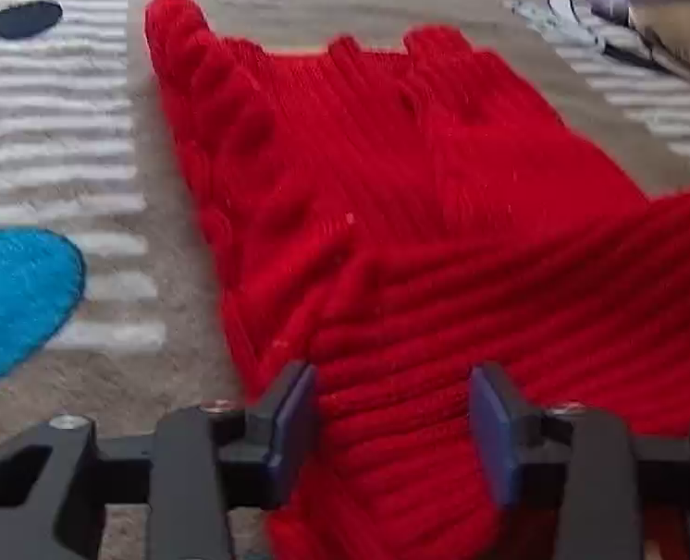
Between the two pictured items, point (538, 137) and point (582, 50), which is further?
point (582, 50)

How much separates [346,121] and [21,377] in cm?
19.3

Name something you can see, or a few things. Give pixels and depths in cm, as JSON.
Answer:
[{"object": "red ribbed sweater", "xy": [395, 177], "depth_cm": 27.8}]

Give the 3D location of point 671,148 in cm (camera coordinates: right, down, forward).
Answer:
(19.8, -7.8, 38.0)

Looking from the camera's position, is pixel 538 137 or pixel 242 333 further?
pixel 538 137

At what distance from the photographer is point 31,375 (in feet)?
0.653

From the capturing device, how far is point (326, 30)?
17.17 inches

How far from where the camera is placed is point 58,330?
8.43 inches

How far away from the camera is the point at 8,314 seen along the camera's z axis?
0.704ft

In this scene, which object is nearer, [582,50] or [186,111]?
[186,111]

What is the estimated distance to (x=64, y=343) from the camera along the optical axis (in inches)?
8.29

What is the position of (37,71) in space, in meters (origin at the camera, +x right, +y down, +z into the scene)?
(-0.173, -0.111, 0.342)

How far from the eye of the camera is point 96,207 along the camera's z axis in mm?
263

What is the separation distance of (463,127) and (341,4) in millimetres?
215

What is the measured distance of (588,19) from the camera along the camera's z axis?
541mm

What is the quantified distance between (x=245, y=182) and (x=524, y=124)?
0.143m

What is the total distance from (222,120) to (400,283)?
11.9cm

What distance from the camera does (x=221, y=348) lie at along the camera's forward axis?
221 mm
